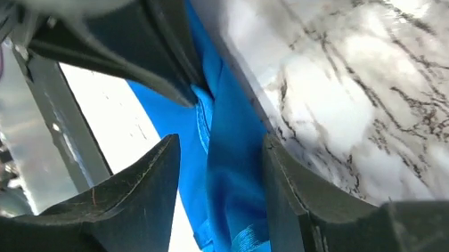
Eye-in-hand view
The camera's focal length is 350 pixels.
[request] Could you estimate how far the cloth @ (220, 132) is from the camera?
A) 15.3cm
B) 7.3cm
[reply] A
